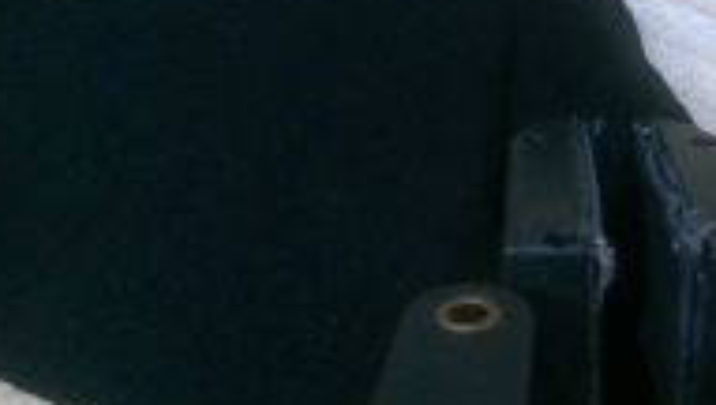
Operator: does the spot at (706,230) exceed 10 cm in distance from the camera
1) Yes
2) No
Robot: 2) No
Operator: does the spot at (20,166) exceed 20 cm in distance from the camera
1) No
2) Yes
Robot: 1) No
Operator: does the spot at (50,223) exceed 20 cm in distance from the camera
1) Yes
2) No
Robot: 2) No
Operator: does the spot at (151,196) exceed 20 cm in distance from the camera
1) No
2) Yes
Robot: 1) No
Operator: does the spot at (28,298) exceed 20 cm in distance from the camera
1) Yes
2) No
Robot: 2) No
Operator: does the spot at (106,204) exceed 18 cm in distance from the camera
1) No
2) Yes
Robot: 1) No
